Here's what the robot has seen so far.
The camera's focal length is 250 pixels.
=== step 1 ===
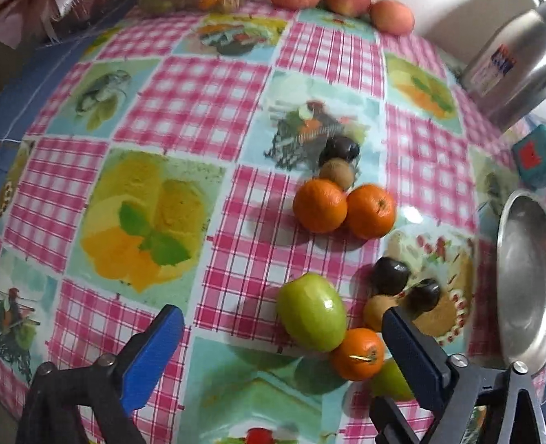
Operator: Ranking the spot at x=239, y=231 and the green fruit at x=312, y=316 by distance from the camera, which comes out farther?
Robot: the spot at x=239, y=231
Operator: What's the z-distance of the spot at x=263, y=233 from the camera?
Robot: approximately 17.8 cm
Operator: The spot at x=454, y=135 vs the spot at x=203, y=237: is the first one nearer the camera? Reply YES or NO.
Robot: NO
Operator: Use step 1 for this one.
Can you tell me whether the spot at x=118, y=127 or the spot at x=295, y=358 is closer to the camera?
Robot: the spot at x=295, y=358
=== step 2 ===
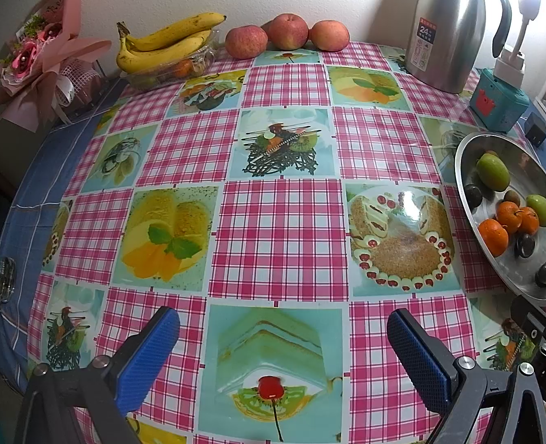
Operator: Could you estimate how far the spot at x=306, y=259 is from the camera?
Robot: approximately 21.9 cm
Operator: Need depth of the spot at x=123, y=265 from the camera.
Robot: approximately 23.6 cm
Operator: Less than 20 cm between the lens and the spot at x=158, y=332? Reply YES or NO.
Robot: YES
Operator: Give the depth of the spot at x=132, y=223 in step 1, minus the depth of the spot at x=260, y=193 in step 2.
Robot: -8.5 cm
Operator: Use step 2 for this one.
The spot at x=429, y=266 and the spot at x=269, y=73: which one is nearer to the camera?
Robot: the spot at x=429, y=266
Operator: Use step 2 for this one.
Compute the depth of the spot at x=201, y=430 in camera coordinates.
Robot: approximately 14.9 cm
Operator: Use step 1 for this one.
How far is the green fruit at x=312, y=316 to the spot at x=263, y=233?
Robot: approximately 7.1 cm
